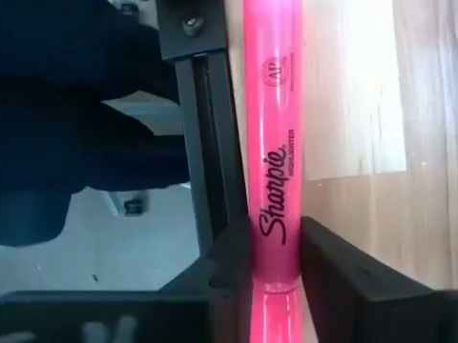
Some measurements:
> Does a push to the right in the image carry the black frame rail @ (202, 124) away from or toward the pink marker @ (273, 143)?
Toward.
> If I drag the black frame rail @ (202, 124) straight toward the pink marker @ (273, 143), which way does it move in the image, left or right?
Right.
